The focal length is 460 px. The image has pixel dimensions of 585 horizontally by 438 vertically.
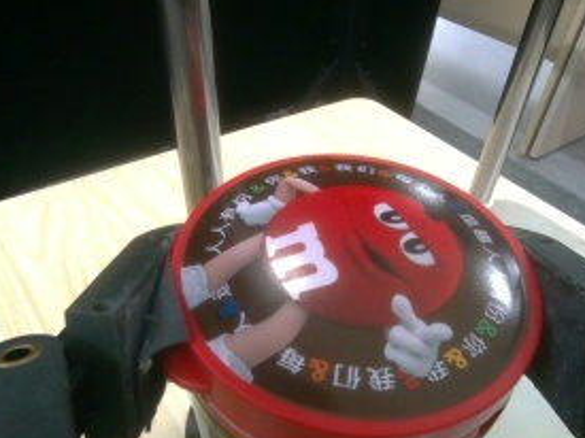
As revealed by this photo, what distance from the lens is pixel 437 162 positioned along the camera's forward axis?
40.8cm

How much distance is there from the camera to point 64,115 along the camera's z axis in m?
0.847

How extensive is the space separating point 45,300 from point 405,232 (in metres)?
0.268

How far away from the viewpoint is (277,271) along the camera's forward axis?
7.8cm

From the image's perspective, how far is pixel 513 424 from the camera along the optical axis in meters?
0.230

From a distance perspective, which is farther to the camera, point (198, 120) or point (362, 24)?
point (362, 24)

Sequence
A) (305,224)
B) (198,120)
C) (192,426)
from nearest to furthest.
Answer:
1. (305,224)
2. (198,120)
3. (192,426)

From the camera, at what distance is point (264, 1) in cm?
105.8

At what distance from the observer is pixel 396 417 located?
0.062 meters

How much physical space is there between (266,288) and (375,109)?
43.7 cm

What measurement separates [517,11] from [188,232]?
1.620 meters

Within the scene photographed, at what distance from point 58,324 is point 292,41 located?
1053 millimetres

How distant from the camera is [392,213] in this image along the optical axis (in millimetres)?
89

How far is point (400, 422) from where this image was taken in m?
0.062

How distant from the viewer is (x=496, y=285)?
0.080 m

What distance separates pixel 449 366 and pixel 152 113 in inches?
38.46

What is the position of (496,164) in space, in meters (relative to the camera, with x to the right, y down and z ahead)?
(0.108, -0.029, 0.244)

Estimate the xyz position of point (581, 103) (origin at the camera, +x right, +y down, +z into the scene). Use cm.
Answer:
(93.3, -37.4, 147.7)

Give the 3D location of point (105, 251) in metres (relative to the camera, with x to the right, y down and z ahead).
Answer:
(-0.128, 0.023, 0.318)

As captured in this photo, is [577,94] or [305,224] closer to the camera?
[305,224]

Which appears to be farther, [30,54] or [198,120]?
[30,54]

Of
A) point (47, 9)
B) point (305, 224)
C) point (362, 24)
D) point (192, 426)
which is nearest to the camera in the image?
point (305, 224)

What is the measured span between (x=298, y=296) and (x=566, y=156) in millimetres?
1786
